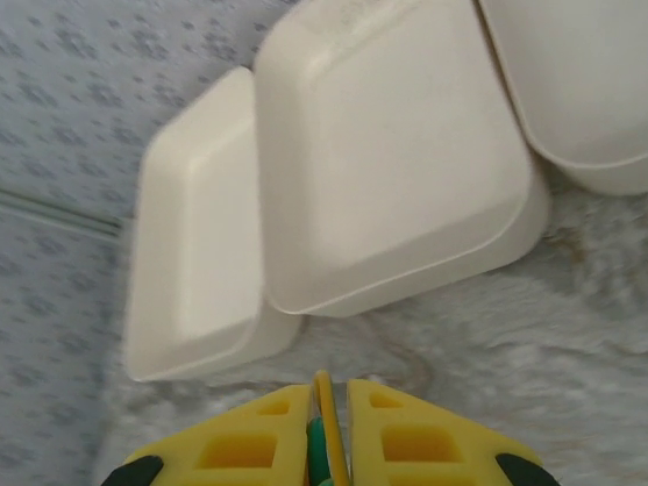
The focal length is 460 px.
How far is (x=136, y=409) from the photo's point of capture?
0.65 meters

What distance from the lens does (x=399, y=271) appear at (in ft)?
1.38

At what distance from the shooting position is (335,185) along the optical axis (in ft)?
1.66

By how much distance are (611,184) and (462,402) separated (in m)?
0.19

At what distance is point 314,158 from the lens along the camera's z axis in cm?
53.9

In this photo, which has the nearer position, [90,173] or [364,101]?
[364,101]

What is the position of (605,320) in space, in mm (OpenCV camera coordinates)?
(190, 52, 306)

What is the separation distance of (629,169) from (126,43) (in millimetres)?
559

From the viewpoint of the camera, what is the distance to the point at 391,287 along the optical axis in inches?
13.98

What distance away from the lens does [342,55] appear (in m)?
0.56

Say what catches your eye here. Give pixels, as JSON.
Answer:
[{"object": "green cable", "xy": [320, 465]}, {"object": "yellow cable", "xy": [329, 419]}]

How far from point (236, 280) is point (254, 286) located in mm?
37

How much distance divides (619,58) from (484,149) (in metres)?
0.12

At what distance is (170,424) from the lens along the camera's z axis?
23.32 inches

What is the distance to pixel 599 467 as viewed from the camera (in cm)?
28.7

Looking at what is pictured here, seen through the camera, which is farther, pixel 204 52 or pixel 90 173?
pixel 90 173

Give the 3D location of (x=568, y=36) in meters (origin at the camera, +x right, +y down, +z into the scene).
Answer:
(0.202, -0.171, 0.369)

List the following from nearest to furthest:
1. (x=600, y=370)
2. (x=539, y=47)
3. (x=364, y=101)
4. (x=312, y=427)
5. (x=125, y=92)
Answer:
(x=312, y=427) → (x=600, y=370) → (x=539, y=47) → (x=364, y=101) → (x=125, y=92)
